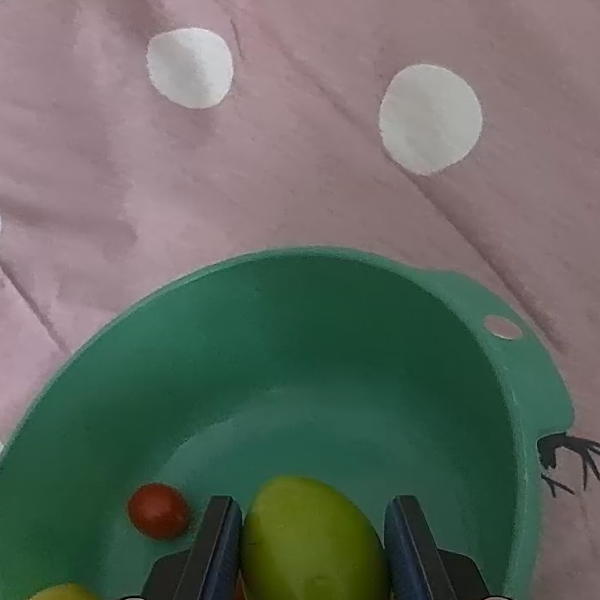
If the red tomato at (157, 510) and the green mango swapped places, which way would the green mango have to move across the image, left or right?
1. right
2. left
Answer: 2. left
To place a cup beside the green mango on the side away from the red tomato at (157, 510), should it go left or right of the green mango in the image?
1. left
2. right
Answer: 2. right
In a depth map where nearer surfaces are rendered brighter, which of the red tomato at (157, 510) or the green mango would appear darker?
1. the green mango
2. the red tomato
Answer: 2. the red tomato
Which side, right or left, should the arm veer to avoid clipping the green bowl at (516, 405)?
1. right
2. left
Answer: 2. left
